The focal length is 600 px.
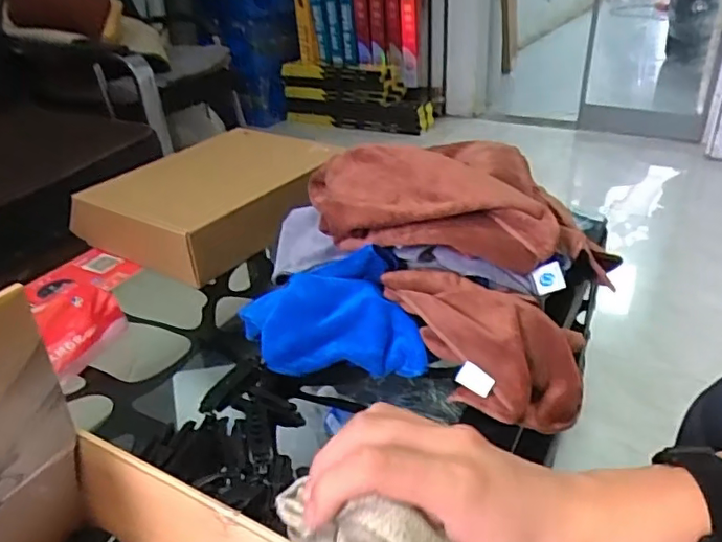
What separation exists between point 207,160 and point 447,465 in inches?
36.81

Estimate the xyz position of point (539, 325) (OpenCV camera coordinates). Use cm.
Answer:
(17.5, 5.4, 58.3)

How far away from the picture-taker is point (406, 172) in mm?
642

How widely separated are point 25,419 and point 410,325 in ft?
1.19

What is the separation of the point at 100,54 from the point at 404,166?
1.73m

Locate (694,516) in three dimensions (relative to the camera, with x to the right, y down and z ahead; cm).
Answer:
(15.5, 11.4, 27.6)

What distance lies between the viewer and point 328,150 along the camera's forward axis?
103.5 cm

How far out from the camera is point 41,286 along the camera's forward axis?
2.887ft

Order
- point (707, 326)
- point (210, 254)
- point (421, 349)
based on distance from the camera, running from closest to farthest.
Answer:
point (421, 349) → point (210, 254) → point (707, 326)

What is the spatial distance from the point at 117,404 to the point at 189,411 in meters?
0.32

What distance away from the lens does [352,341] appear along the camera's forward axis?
61.8 cm

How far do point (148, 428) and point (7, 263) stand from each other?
103.6 cm

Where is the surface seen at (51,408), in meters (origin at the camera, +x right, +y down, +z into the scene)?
(-0.209, 0.093, 0.403)

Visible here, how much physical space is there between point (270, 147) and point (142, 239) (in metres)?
0.37

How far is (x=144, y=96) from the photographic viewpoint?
5.775ft

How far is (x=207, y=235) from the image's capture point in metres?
0.89

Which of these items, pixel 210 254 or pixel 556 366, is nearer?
pixel 556 366

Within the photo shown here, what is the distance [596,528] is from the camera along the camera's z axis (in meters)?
0.27

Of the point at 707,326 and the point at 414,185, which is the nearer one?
the point at 414,185

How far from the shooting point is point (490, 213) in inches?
24.58

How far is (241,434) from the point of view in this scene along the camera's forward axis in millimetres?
552

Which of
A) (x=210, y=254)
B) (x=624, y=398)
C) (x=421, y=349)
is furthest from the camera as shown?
(x=624, y=398)

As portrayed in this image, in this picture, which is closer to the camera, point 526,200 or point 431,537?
point 431,537
